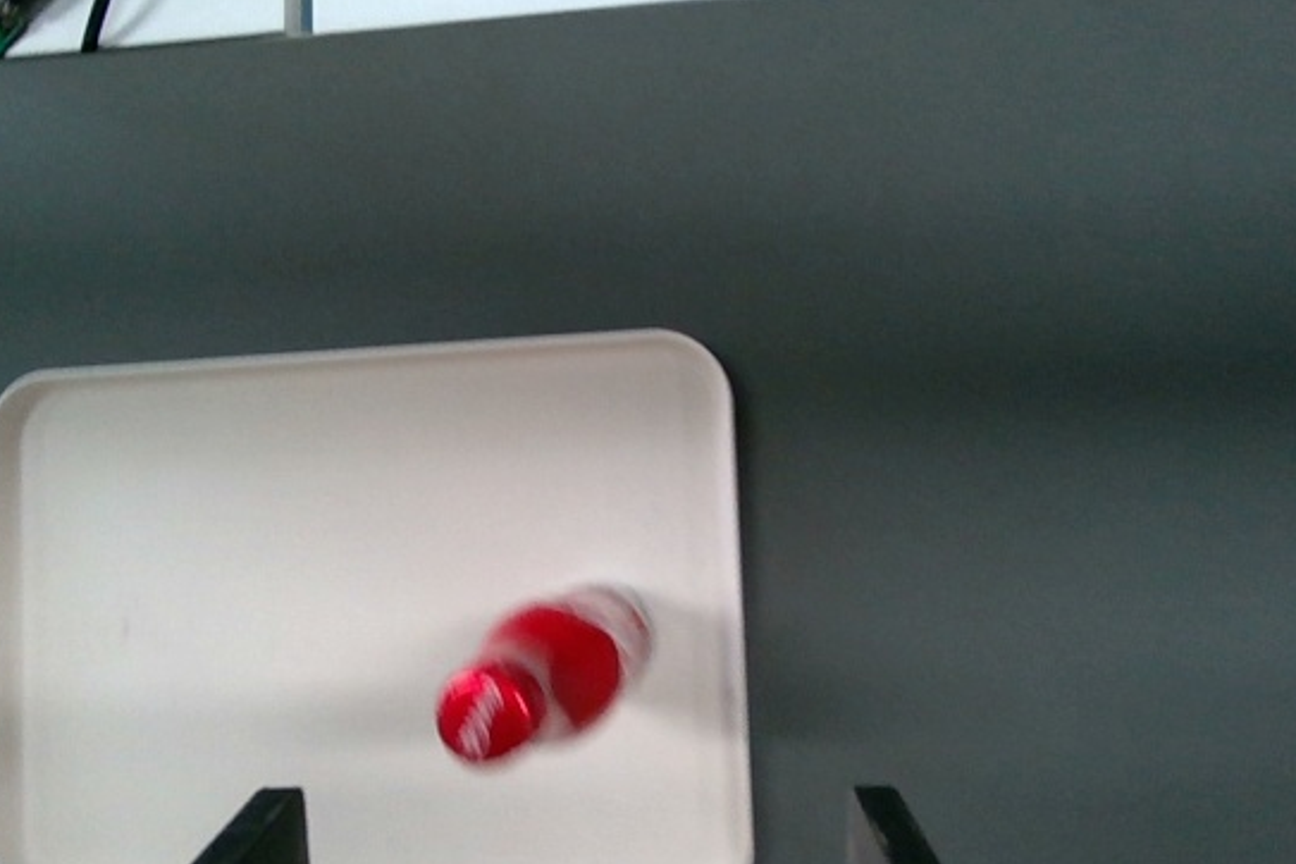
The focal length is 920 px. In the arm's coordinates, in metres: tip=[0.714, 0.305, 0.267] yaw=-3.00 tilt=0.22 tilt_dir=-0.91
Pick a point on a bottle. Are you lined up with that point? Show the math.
Bottle: pixel (533, 679)
Spot straight below the gripper: (675, 639)
Gap right in the image ≈ -0.032 m
Gap up in the image ≈ 0.006 m (measured parallel to the ground, though from here the point appears below the landing spot)
Image right, in the arm's axes = (cos(yaw), sin(yaw)) = (cos(-3.00), sin(-3.00)) = (-0.990, -0.141)
Image up, in the arm's axes = (-sin(yaw), cos(yaw)) = (0.141, -0.990)
Move = gap right × image right + gap up × image up = -0.032 × (-0.990, -0.141) + 0.006 × (0.141, -0.990) = (0.033, -0.001) m
Goal = tip + move = (0.714, 0.305) + (0.033, -0.001) = (0.747, 0.304) m
Distance to move = √(0.033² + (-0.001)²) = 0.033 m
Lined up (within 0.02 m)? 0.033 ≥ 0.02, so no
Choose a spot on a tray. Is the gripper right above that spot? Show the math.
Tray: pixel (142, 585)
Spot straight below the gripper: (675, 639)
Gap right in the image ≈ -0.264 m
Gap up in the image ≈ 0.030 m
Image right, in the arm's axes = (cos(yaw), sin(yaw)) = (cos(-3.00), sin(-3.00)) = (-0.990, -0.141)
Image up, in the arm's axes = (-sin(yaw), cos(yaw)) = (0.141, -0.990)
Move = gap right × image right + gap up × image up = -0.264 × (-0.990, -0.141) + 0.030 × (0.141, -0.990) = (0.266, 0.008) m
Goal = tip + move = (0.714, 0.305) + (0.266, 0.008) = (0.980, 0.313) m
Distance to move = √(0.266² + 0.008²) = 0.266 m
Lined up (within 0.02 m)? 0.266 ≥ 0.02, so no
